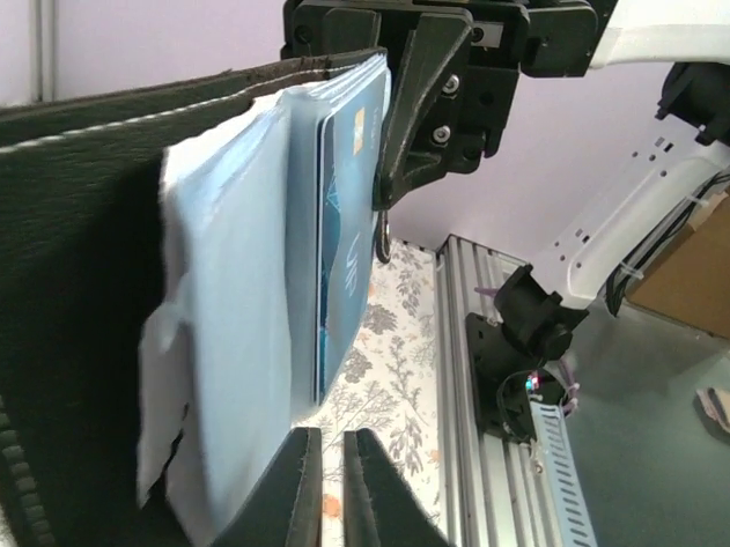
### Do the gripper's fingertips sit within 3 cm of the blue credit card located at x=352, y=126, measured in a straight line?
No.

### What should the robot do to move the card holder located at x=14, y=190 to where the blue credit card located at x=352, y=126 is? Give the distances along the camera's left/right, up/down and forward/back.
Right 3.8 cm / up 2.7 cm / forward 6.9 cm.

